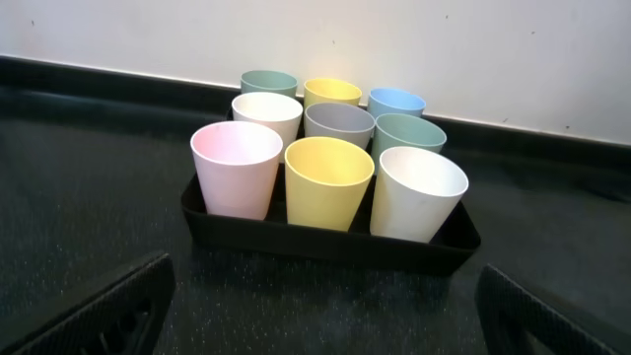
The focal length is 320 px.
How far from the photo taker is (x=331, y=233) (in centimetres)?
27.0

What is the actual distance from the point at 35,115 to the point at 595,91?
2.714 ft

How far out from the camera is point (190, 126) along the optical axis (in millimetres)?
486

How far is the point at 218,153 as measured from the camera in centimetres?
30.3

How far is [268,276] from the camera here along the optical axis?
27.5cm

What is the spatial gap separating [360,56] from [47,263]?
43.8cm

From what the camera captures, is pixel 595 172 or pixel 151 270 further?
pixel 595 172

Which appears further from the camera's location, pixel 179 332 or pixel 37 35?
pixel 37 35

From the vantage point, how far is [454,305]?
27.6 centimetres

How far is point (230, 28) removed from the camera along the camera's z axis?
470mm

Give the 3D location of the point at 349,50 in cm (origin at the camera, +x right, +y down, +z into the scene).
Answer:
(5.8, -18.8, 47.0)

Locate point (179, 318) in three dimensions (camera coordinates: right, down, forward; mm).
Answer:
(-95, 102, 232)

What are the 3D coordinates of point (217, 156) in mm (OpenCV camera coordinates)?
(-88, -21, 303)

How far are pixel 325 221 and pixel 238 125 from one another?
0.404 ft

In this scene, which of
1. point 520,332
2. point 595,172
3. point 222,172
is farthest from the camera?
point 595,172

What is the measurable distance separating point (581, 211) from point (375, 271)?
1.137ft

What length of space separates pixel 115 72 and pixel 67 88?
86mm

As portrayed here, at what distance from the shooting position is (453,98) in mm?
495

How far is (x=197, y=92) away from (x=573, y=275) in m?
0.545

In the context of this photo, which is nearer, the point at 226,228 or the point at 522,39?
the point at 226,228

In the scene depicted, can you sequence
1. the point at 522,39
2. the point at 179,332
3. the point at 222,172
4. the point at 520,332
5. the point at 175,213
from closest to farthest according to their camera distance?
the point at 520,332, the point at 179,332, the point at 222,172, the point at 175,213, the point at 522,39

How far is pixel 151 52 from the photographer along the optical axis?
495 mm

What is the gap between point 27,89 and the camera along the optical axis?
1.692ft
